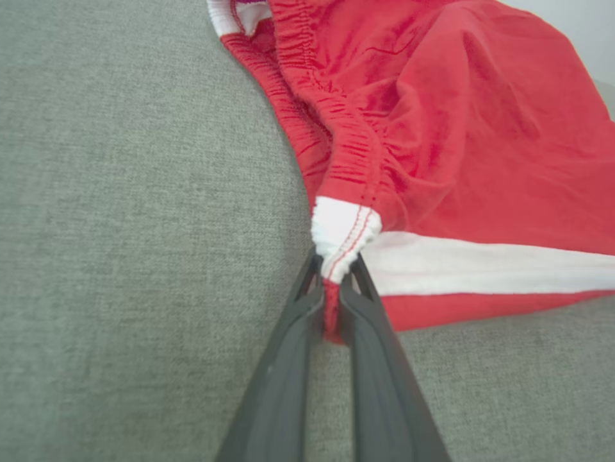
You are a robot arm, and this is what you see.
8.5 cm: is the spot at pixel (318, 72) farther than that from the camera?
Yep.
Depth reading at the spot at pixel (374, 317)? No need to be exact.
That's 7 cm.
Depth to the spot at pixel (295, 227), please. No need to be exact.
It's roughly 12 cm from the lens.
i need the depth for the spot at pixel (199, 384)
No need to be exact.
About 9 cm from the camera.
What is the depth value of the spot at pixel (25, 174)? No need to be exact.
It's about 10 cm away.
